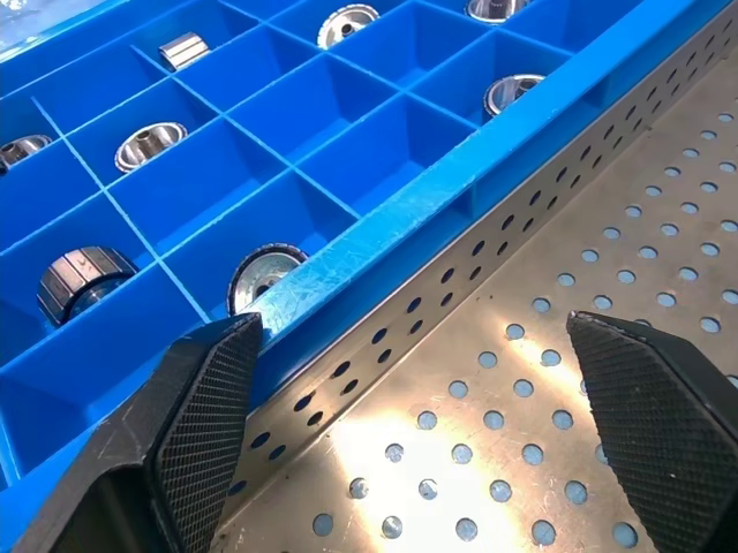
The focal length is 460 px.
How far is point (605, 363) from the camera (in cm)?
8.8
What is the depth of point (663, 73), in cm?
19.0
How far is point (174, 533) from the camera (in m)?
0.062
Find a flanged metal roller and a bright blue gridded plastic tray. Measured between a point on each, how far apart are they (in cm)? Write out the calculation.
Flanged metal roller: pixel (85, 273), depth: about 15.4 cm
Bright blue gridded plastic tray: pixel (354, 152), depth: about 18.6 cm
Gap across the image: about 10.4 cm
Depth gap = 18.6 - 15.4 = 3.2 cm
Distance = sqrt(gap across the image^2 + depth gap^2) = sqrt(10.4^2 + 3.2^2) = 10.9 cm
